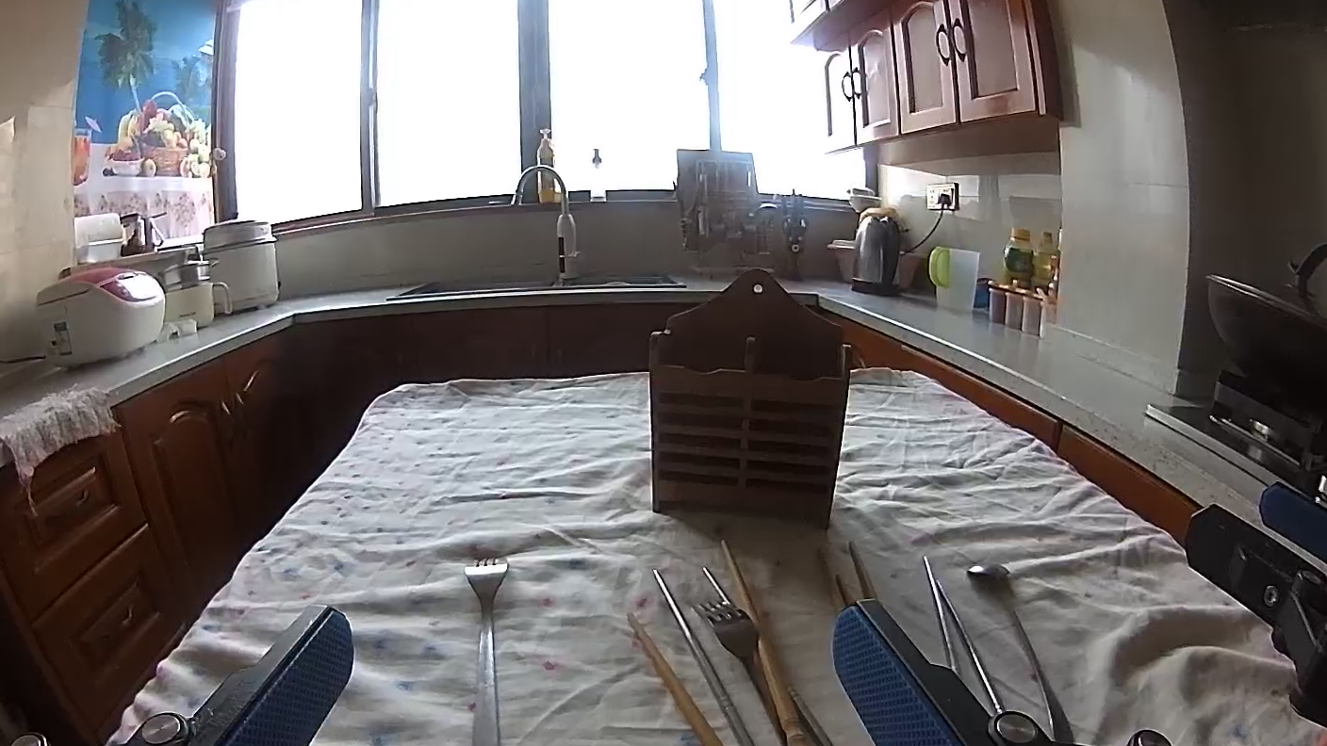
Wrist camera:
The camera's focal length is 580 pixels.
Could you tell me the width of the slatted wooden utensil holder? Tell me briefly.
Roughly 14.3 centimeters.
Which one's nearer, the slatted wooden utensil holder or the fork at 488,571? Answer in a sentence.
That would be the fork.
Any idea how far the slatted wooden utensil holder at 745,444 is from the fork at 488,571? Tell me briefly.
Looks like 20.4 centimeters.
